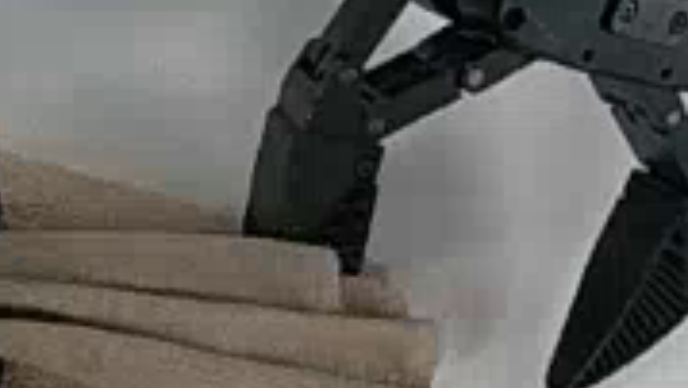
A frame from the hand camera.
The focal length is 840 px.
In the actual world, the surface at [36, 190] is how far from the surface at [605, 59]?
approximately 15.3 cm
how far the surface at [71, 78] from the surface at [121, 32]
approximately 2.2 cm
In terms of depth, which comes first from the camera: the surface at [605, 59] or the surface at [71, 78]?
the surface at [605, 59]
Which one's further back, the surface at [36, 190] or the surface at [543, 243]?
the surface at [543, 243]
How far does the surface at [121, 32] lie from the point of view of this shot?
approximately 26.2 cm
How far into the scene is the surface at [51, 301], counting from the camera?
approximately 20.4 cm
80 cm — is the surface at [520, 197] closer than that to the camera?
yes
